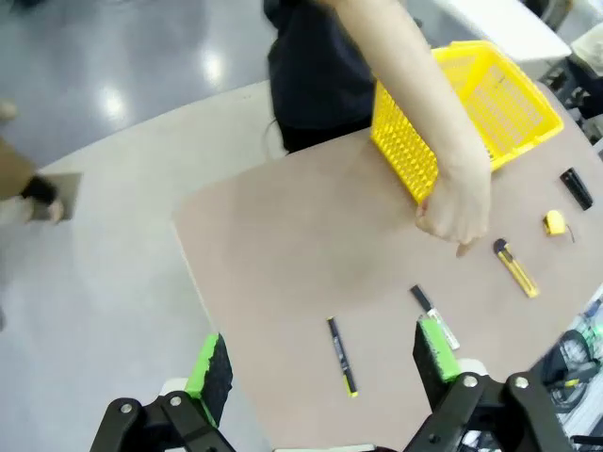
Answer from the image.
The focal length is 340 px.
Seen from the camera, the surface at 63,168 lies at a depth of 1.552 m.
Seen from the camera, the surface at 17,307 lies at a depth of 1.249 m.
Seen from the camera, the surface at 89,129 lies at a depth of 1.693 m.
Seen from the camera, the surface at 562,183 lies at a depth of 0.699 m.
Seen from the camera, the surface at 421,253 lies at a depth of 0.590 m.
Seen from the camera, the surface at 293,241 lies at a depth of 0.580 m.
